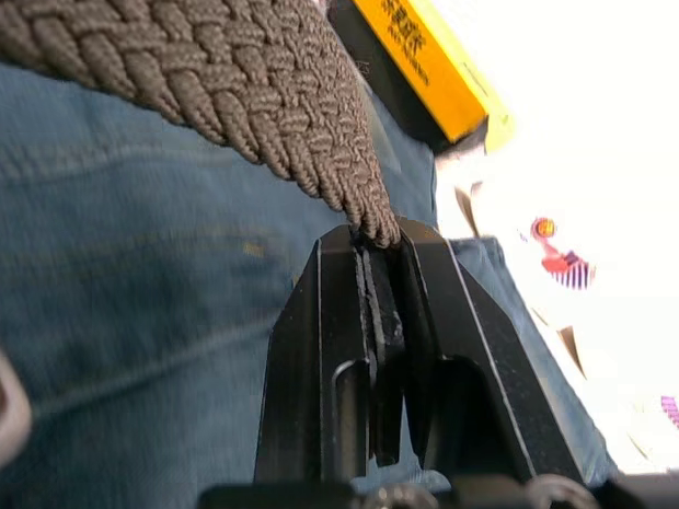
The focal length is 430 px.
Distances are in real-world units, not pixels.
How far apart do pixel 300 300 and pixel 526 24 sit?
507mm

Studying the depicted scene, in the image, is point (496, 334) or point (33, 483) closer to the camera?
point (496, 334)

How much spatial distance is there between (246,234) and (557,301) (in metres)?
0.344

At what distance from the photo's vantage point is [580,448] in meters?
0.304

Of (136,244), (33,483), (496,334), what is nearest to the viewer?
(496,334)

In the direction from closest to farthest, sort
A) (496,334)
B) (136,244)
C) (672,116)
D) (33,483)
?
1. (496,334)
2. (33,483)
3. (136,244)
4. (672,116)

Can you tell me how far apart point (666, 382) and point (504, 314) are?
496 mm

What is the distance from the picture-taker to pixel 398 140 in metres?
0.367

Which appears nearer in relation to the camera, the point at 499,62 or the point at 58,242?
the point at 58,242

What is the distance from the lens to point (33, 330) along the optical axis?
10.7 centimetres

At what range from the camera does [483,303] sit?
0.224ft

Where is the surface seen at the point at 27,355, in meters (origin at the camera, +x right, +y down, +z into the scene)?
(-0.077, 0.025, 0.104)

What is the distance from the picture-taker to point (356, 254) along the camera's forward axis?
78 mm

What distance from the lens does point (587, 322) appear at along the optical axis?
1.431 ft

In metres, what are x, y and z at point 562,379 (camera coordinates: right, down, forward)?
(0.181, 0.101, 0.345)

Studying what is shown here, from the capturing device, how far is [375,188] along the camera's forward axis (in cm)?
7.5

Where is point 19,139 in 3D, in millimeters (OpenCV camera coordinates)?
(-95, -34, 124)

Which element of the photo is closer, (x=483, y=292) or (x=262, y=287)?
(x=483, y=292)

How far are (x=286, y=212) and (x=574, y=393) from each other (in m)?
0.291

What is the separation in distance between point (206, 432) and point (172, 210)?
7.8cm

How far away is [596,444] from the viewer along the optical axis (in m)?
0.326

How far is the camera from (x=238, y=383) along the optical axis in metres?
0.138

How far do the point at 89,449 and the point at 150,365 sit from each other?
26 mm
